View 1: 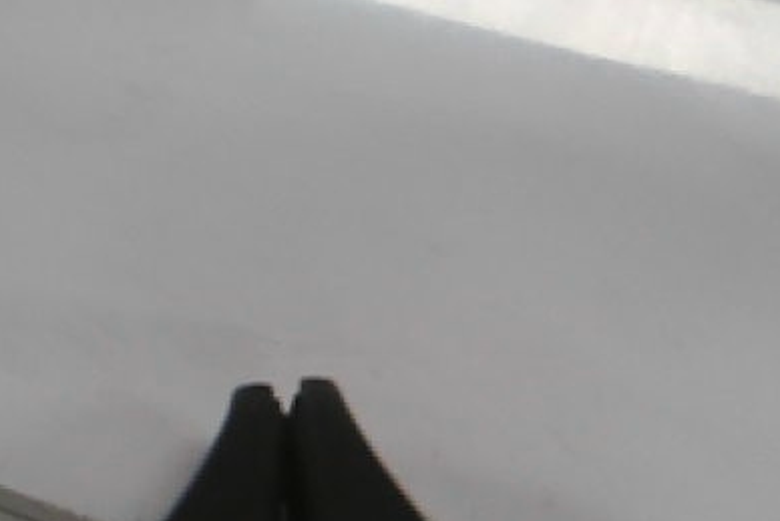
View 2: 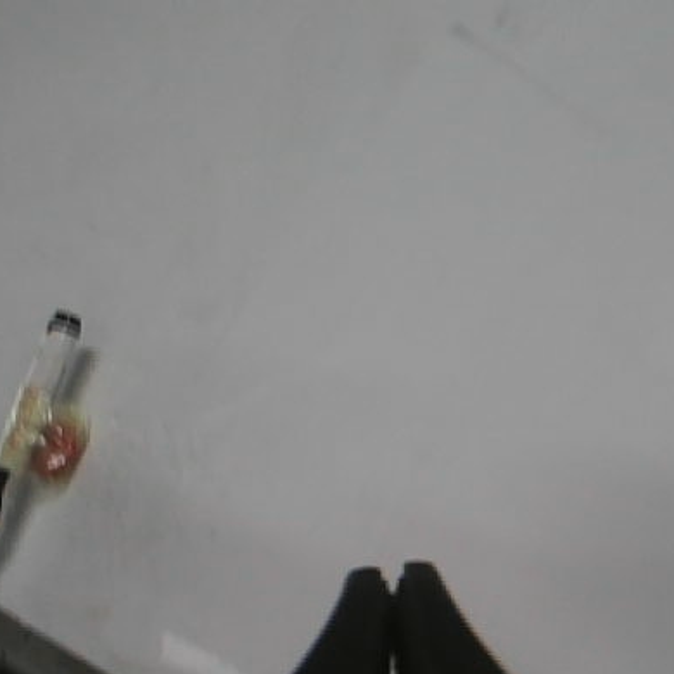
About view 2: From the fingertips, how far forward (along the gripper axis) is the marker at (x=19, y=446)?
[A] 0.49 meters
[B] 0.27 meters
B
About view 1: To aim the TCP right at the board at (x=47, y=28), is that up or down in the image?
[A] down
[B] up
B
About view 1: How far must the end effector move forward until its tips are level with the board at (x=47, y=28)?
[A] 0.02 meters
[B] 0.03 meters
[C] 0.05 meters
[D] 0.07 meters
D
